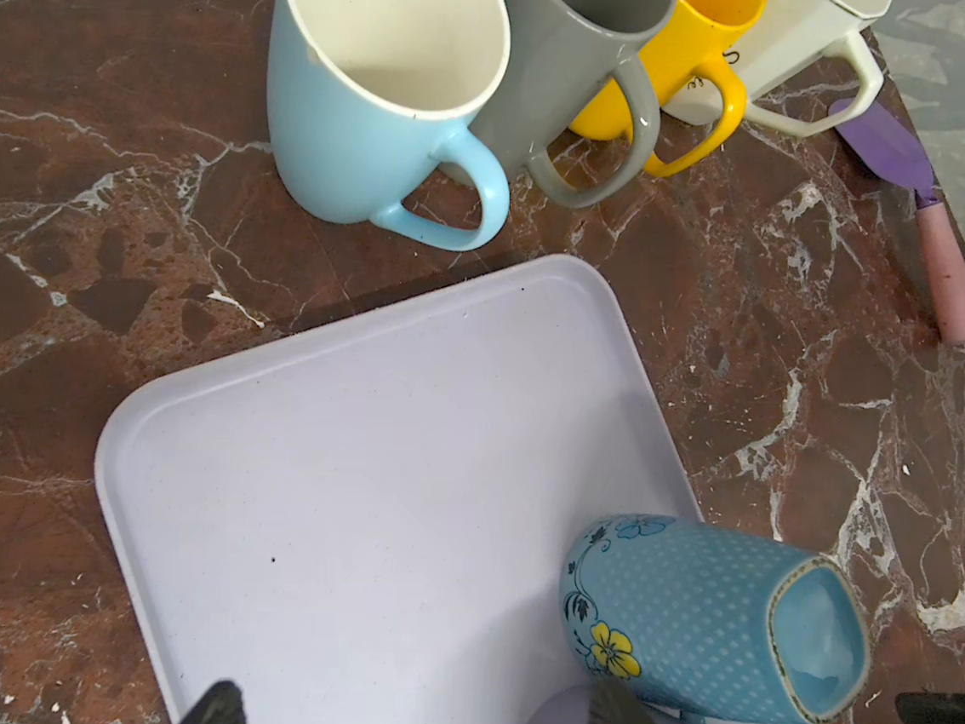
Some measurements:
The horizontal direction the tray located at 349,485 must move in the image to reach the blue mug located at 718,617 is right.
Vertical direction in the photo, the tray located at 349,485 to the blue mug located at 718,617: down.
